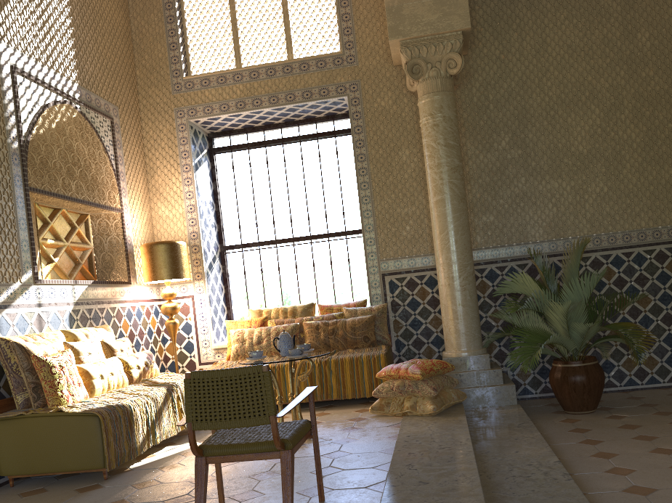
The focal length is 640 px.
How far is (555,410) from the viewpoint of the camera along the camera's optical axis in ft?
30.3

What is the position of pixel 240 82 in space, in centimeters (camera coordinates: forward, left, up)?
(1131, 164, 289)

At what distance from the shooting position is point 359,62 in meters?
11.0

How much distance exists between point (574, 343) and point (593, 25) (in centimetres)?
531

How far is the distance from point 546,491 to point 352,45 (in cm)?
810

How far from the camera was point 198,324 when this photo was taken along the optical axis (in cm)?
1119

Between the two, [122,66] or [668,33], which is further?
[122,66]

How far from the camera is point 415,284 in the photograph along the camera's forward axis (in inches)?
419

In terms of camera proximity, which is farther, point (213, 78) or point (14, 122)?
point (213, 78)

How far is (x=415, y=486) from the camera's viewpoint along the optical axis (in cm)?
515

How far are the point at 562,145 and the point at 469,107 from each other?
161cm

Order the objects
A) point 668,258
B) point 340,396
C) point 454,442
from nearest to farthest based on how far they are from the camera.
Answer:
point 454,442, point 340,396, point 668,258

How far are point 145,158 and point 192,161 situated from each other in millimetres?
850

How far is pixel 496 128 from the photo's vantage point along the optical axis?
34.8 feet

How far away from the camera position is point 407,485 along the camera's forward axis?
519 cm

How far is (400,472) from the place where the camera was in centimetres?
562

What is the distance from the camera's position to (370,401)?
9587mm

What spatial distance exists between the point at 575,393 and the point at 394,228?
12.8 ft

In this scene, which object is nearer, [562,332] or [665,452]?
[665,452]

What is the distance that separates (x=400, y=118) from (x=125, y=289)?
524 cm

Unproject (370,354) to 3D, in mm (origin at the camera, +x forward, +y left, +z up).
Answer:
(9441, -517, -1529)

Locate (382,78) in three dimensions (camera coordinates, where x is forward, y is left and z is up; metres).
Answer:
(10.93, -0.78, 2.87)

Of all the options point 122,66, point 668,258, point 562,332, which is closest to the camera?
point 562,332
